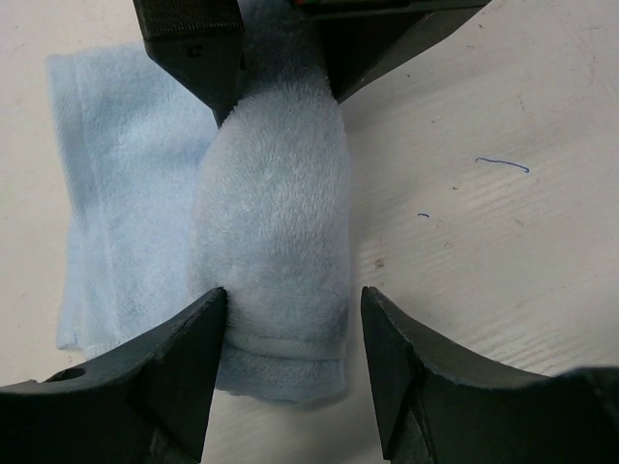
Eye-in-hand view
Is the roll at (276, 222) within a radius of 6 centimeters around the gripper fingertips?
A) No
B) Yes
B
